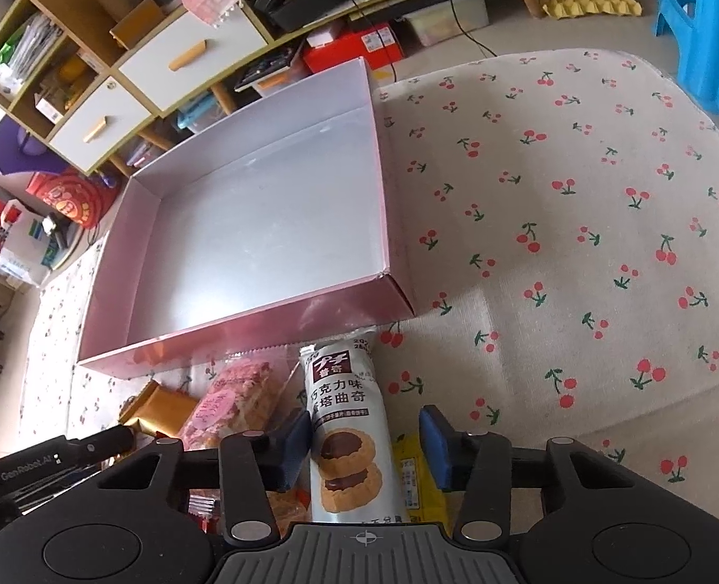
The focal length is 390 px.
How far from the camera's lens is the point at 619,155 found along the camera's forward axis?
0.603 feet

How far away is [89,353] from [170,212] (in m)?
0.154

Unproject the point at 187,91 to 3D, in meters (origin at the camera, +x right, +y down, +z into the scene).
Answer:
(-0.453, -0.536, 0.871)

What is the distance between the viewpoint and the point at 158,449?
0.079 metres

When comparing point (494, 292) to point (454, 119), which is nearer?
point (494, 292)

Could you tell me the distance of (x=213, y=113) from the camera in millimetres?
989

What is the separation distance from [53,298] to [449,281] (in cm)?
52.4

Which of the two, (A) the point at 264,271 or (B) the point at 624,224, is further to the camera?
(A) the point at 264,271

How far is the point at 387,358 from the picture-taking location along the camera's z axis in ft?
0.629

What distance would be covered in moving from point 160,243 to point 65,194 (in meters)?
1.241

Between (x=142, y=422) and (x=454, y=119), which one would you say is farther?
(x=454, y=119)

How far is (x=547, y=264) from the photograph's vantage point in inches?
6.99

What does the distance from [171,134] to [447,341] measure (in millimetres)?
1182

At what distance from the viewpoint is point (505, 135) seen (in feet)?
0.733

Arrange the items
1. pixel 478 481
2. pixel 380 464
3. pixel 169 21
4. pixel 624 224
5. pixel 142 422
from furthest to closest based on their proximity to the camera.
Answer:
pixel 169 21 > pixel 142 422 > pixel 624 224 > pixel 380 464 > pixel 478 481

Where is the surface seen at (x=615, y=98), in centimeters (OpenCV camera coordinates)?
(17.1, -13.6, 20.1)

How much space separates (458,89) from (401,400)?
22.5cm

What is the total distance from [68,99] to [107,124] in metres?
0.187

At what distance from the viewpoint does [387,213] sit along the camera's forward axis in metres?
0.181

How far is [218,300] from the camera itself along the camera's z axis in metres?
0.261

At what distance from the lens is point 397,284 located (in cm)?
16.8

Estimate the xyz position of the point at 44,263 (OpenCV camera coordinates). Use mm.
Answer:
(-1417, -161, 1349)

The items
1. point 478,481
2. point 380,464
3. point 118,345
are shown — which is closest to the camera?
point 478,481
